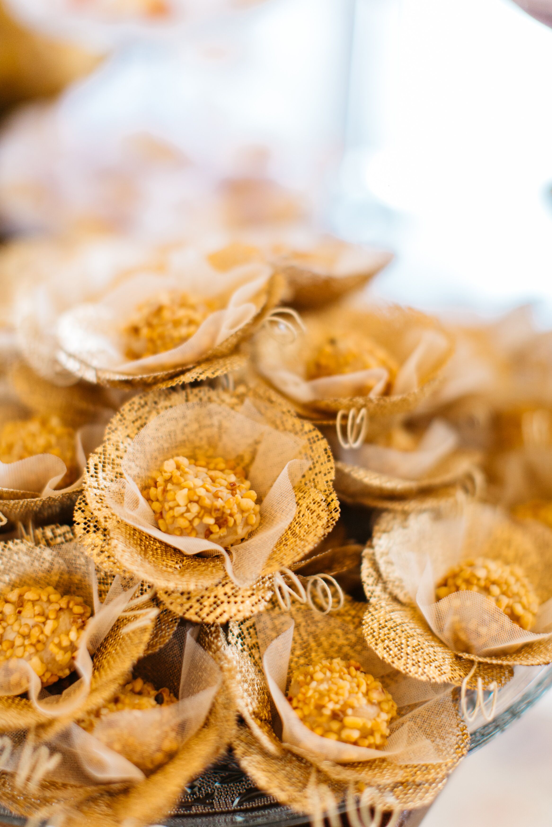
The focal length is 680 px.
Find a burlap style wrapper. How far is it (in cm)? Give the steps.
Pixel: (170, 563)
Edge pixels: (78, 531), (333, 494)
Apparent size = √((333 - 78)² + (531 - 494)²) = 258 px
Physical size ≈ 6.5 cm
Distance from the camera = focal length · physical size / apparent size = 680 · 6.5 / 258 = 17.1 cm
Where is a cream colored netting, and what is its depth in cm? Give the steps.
Pixel: (138, 288)
Edge pixels: (60, 346), (266, 284)
Apparent size = √((266 - 60)² + (346 - 284)²) = 215 px
Physical size ≈ 6.9 cm
Distance from the camera = focal length · physical size / apparent size = 680 · 6.9 / 215 = 21.8 cm
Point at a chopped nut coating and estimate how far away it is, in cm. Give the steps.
Pixel: (203, 499)
Edge pixels: (147, 483), (259, 515)
Apparent size = √((259 - 147)² + (515 - 483)²) = 116 px
Physical size ≈ 3.0 cm
Distance from the camera = focal length · physical size / apparent size = 680 · 3.0 / 116 = 17.6 cm
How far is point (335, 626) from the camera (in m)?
0.189
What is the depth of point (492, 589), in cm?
18.9
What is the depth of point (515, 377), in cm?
28.9
